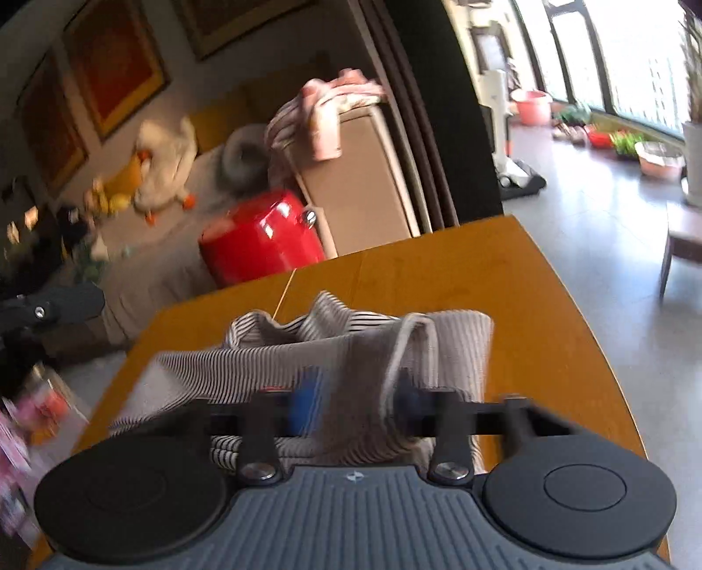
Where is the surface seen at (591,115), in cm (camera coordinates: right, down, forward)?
(198.2, -153.5, 188.7)

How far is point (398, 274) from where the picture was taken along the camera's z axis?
31.3cm

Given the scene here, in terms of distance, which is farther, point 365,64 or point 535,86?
point 535,86

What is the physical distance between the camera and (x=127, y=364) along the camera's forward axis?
373 millimetres

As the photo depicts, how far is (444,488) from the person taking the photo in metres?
0.05

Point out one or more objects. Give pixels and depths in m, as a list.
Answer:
- grey striped garment (334,347): 0.184 m
- orange wooden table (439,272): 0.292 m

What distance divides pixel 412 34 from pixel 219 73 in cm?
101.8

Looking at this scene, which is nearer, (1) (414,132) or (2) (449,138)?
(1) (414,132)

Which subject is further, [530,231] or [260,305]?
[530,231]

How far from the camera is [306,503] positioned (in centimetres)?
4.8

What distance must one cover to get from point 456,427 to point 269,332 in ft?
0.69

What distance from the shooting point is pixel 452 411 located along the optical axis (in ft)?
0.27

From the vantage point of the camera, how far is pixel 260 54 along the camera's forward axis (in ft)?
4.00

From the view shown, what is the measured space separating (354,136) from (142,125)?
154.6cm

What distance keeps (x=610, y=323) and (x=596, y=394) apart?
0.87m

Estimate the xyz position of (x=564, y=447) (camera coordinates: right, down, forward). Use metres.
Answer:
(0.047, 0.033, 0.057)

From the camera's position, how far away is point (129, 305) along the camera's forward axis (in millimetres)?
1121

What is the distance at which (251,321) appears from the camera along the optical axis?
0.887 feet
